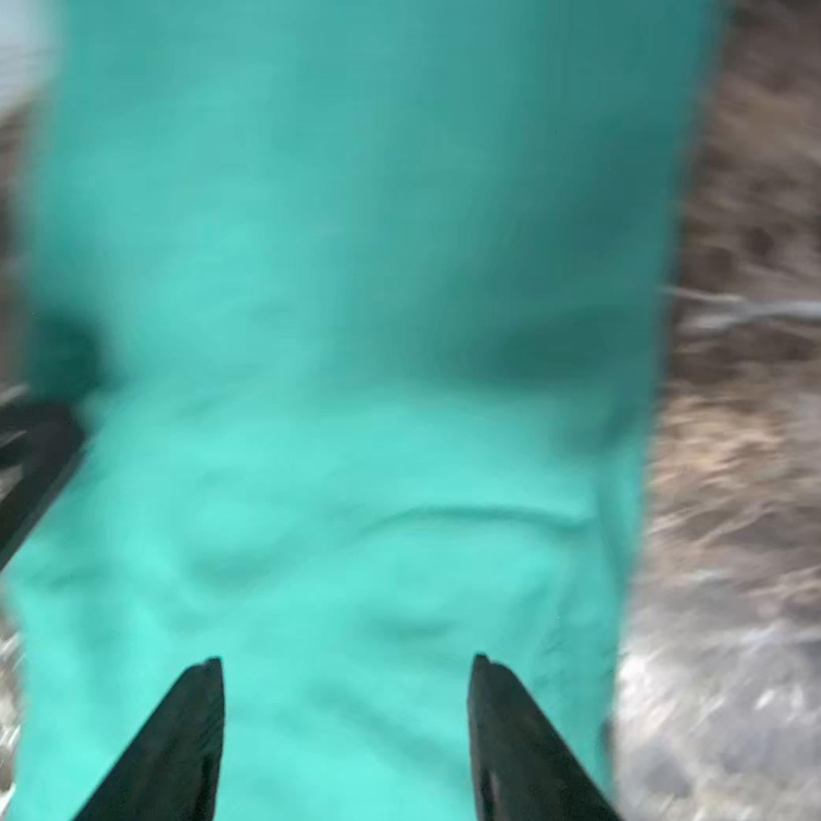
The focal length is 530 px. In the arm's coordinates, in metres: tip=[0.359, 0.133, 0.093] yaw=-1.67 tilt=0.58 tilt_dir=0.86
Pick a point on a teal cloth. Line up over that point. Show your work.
Teal cloth: pixel (312, 132)
Spot straight below the gripper: (457, 526)
Error right in the image: about -0.039 m
Error up in the image: about 0.105 m
Image right, in the arm's axes = (cos(yaw), sin(yaw)) = (cos(-1.67), sin(-1.67)) = (-0.099, -0.995)
Image up, in the arm's axes = (-sin(yaw), cos(yaw)) = (0.995, -0.099)
Move = error right * image right + error up * image up = -0.039 * (-0.099, -0.995) + 0.105 * (0.995, -0.099) = (0.108, 0.028) m
Target = tip + move = (0.359, 0.133) + (0.108, 0.028) = (0.467, 0.161) m
Distance to move = sqrt(0.108^2 + 0.028^2) = 0.112 m
Lined up already (within 0.02 m)? 0.112 >= 0.02, so no
